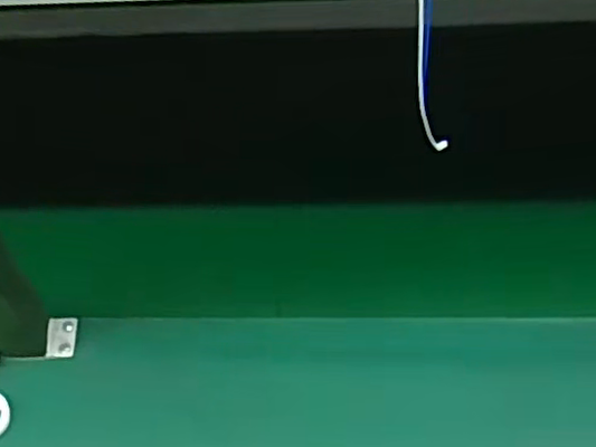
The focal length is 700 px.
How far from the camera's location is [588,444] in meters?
0.627

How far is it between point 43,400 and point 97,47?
382 mm

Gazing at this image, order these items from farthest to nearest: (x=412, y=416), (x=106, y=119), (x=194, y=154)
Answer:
(x=194, y=154), (x=106, y=119), (x=412, y=416)

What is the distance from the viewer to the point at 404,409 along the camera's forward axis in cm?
62.9

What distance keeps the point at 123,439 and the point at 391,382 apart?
0.253 m

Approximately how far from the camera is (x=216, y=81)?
33.68 inches

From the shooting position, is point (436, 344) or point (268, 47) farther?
point (268, 47)

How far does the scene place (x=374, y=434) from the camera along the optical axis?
0.623 meters

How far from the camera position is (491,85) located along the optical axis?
965 mm

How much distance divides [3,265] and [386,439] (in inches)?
14.27

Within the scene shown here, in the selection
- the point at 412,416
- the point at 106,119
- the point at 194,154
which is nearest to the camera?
the point at 412,416

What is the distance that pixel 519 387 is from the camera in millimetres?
642

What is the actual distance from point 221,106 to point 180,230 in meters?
0.163

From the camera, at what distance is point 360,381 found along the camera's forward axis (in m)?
0.635

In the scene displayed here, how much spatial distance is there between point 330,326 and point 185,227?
29.3 cm

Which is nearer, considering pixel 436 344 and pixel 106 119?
pixel 436 344

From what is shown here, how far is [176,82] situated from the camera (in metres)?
0.822

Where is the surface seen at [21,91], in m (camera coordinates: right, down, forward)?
(-0.289, -0.138, 0.704)

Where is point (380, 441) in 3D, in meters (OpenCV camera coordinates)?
(0.070, 0.192, 0.621)

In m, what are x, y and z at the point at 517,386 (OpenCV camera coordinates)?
(0.189, 0.144, 0.642)

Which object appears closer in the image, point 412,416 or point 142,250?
point 412,416

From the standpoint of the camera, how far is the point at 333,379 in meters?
0.637

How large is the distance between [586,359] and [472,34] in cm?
47.0
